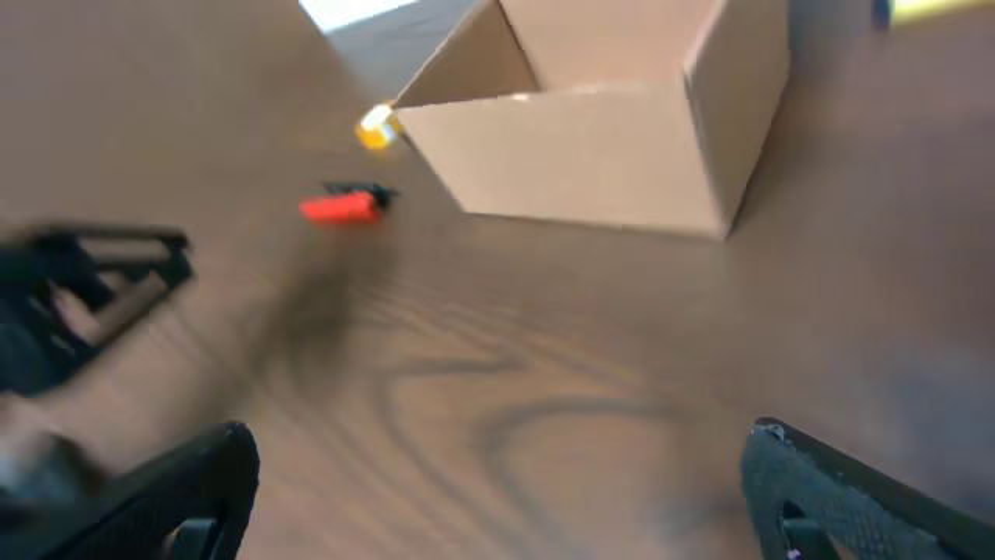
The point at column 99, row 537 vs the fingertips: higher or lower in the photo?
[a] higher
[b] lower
b
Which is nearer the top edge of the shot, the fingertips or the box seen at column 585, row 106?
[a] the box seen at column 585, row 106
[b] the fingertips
a
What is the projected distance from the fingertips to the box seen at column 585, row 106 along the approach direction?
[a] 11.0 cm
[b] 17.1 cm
b
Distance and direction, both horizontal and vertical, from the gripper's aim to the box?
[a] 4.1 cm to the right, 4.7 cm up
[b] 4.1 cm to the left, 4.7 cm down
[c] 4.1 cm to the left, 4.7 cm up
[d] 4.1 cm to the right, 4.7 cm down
a
